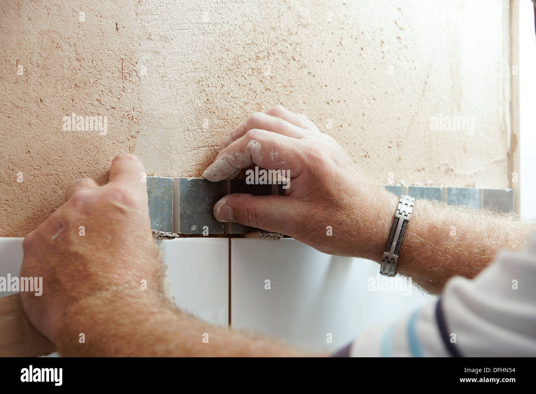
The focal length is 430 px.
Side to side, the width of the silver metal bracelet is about 11 millimetres.
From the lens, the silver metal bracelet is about 331 millimetres away.
